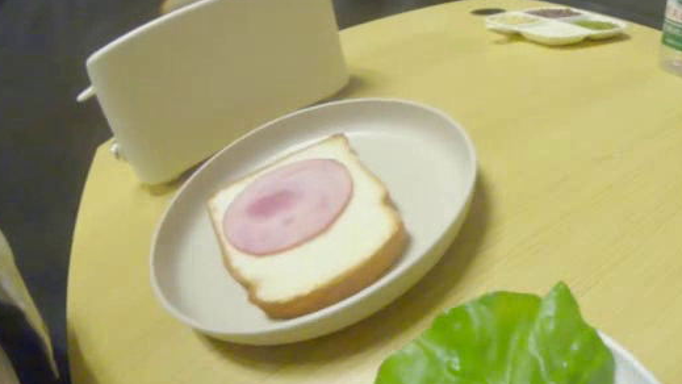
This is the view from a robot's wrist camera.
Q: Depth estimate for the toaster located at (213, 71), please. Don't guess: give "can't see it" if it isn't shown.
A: Roughly 350 millimeters from the viewpoint.
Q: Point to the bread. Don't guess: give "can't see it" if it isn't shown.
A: (305, 243)
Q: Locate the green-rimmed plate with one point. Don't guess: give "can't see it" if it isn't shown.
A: can't see it
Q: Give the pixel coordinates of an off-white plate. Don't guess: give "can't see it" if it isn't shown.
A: (423, 158)
